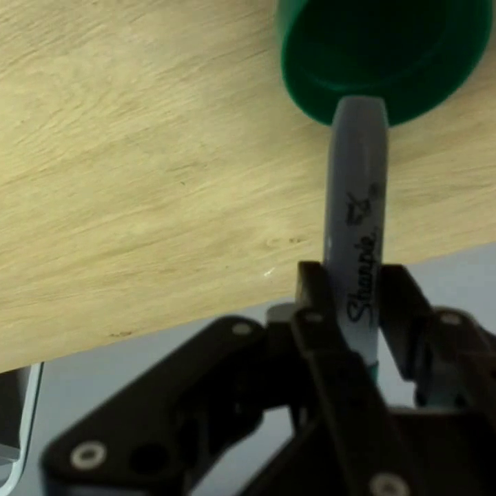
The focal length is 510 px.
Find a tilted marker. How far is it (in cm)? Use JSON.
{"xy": [356, 200], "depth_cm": 15.6}
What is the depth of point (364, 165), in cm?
15.6
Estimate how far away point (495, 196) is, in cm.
40.2
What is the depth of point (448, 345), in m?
0.115
